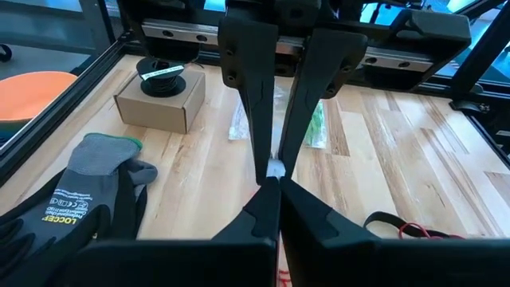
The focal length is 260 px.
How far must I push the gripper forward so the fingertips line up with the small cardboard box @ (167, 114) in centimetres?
27.5

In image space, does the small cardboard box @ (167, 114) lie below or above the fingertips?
above

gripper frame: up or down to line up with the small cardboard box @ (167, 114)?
down

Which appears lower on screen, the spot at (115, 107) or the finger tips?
the finger tips

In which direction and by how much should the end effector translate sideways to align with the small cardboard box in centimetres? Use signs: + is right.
-14.2

